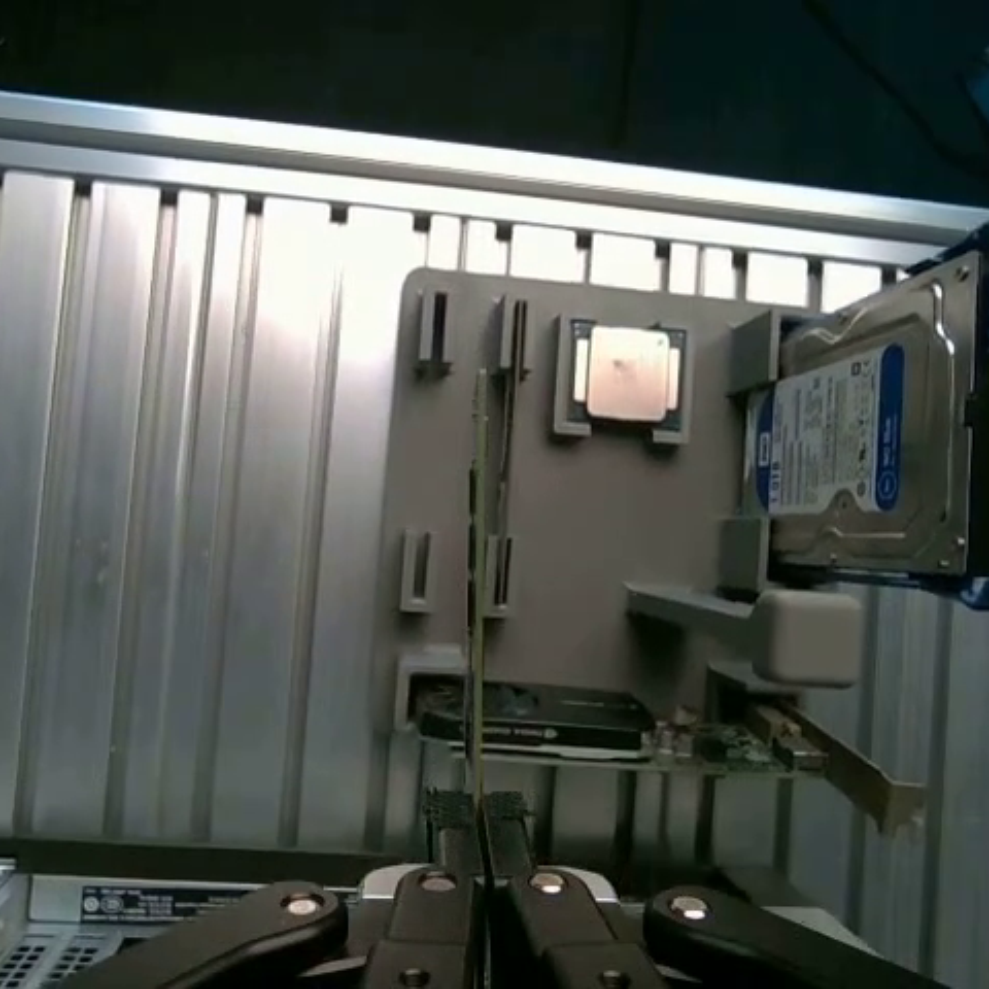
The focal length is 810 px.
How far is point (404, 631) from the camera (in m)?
0.37
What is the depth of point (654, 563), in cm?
38.5
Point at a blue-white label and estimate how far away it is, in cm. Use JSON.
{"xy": [825, 431], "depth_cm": 31.8}
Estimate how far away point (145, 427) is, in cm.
37.5
